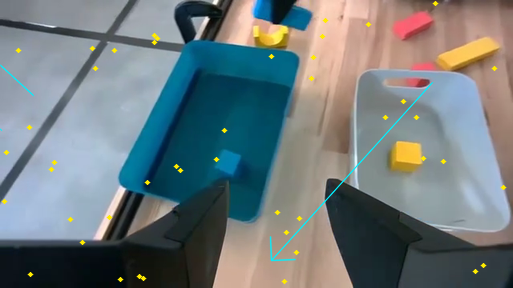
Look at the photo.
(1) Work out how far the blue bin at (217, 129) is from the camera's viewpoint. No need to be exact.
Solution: 41 centimeters
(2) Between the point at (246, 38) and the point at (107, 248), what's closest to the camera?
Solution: the point at (107, 248)
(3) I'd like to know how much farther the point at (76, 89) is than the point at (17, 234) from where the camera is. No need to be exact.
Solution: 39 centimeters
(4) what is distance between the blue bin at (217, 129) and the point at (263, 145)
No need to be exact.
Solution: 8 centimeters
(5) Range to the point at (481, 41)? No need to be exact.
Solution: 42 centimeters
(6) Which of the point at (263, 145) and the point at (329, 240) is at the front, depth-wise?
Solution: the point at (329, 240)
